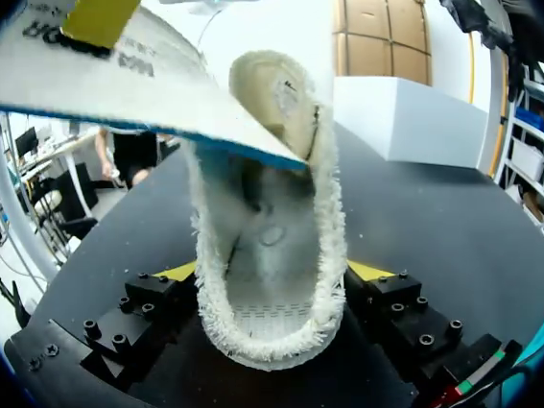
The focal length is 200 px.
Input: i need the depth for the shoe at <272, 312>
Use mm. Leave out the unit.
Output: 93
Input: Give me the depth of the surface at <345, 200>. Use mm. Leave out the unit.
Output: 203
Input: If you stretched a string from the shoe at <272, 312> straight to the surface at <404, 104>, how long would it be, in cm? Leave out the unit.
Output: 33.0
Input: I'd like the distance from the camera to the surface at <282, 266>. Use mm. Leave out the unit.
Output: 120
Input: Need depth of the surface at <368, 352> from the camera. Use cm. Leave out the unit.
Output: 7.8
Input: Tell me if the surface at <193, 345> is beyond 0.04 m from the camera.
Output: yes
